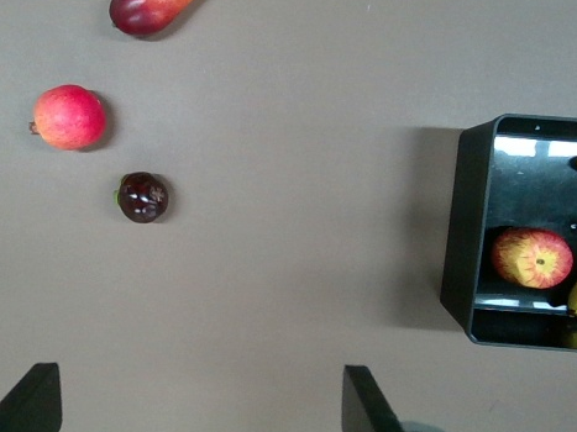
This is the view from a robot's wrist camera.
### In the camera image, the small dark round fruit at (141,196) is absent from which side of the apple at (533,258): left or right?
right

### To drag the small dark round fruit at (141,196) away from the apple at (533,258), should I pull it rightward in the picture?
no

